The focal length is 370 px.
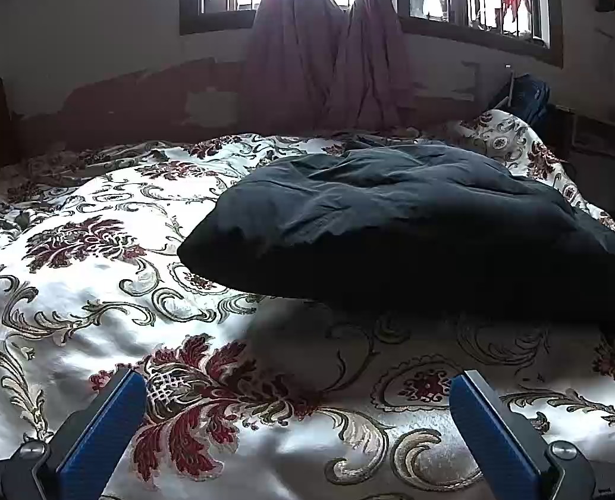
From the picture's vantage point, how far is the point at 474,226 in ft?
1.02

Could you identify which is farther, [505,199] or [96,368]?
[505,199]

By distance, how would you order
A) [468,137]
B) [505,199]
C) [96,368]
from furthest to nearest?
[468,137] > [505,199] > [96,368]

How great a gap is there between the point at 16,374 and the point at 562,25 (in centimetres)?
223.6

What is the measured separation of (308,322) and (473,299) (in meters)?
0.16

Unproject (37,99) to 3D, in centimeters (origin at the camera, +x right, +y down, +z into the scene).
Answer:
(-121.1, -70.2, 123.4)

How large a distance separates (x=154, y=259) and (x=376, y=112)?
1.17 metres

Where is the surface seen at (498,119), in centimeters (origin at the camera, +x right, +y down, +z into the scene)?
(71.9, -49.8, 119.7)

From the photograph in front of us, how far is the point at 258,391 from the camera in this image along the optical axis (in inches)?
11.32

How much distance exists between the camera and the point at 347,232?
317mm

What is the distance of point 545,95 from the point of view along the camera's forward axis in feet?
3.67

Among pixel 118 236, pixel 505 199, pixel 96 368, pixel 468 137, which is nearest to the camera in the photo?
pixel 96 368

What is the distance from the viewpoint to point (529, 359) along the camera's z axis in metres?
0.29

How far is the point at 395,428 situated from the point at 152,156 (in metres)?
1.10

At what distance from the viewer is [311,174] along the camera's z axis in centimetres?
42.3

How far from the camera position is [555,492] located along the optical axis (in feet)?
0.17

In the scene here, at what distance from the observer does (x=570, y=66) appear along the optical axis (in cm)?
133.9

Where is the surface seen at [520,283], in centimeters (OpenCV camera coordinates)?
(20.2, 2.9, 30.8)

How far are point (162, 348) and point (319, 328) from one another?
15.6 centimetres

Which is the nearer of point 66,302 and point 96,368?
point 96,368

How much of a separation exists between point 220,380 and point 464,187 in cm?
29.8

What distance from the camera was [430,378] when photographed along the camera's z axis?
0.902 ft
